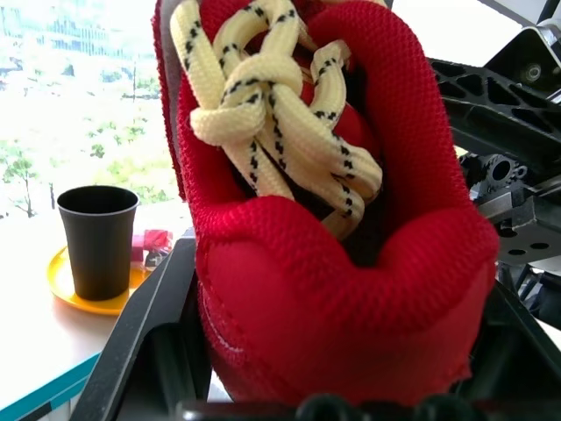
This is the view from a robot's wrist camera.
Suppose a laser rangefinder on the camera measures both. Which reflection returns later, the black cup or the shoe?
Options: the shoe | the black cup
the black cup
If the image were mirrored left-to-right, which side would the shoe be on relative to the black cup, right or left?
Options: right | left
left
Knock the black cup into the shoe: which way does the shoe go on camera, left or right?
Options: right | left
right
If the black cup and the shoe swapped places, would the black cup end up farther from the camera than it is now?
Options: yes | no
no
